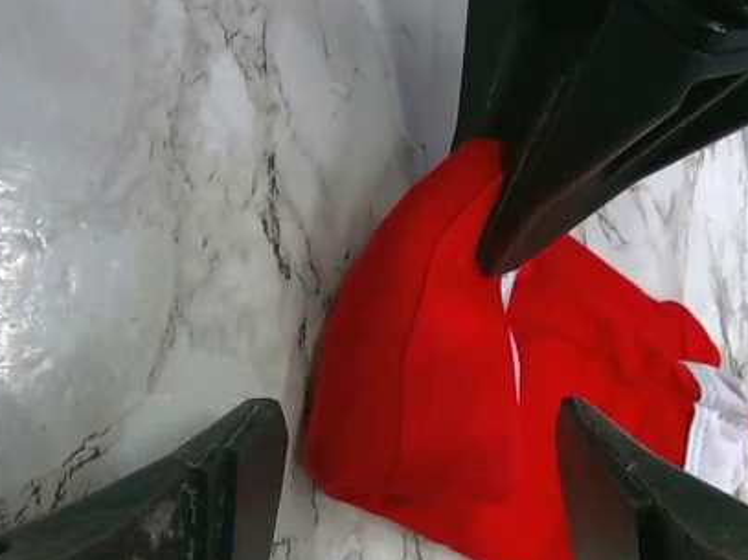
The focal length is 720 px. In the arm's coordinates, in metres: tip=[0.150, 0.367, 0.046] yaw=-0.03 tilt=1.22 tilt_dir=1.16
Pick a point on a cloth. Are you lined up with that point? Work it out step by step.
Cloth: at (449, 371)
Where the gripper would land, going straight down: (395, 419)
Gap right in the image ≈ 0.013 m
Gap up in the image ≈ 0.011 m
Image right, in the arm's axes = (cos(yaw), sin(yaw)) = (cos(-0.03), sin(-0.03)) = (1.000, -0.030)
Image up, in the arm's axes = (-sin(yaw), cos(yaw)) = (0.030, 1.000)
Move = gap right × image right + gap up × image up = 0.013 × (1.000, -0.030) + 0.011 × (0.030, 1.000) = (0.013, 0.011) m
Goal = tip + move = (0.150, 0.367) + (0.013, 0.011) = (0.163, 0.378) m
Distance to move = √(0.013² + 0.011²) = 0.017 m
Lined up (within 0.02 m)? 0.017 < 0.02, so yes
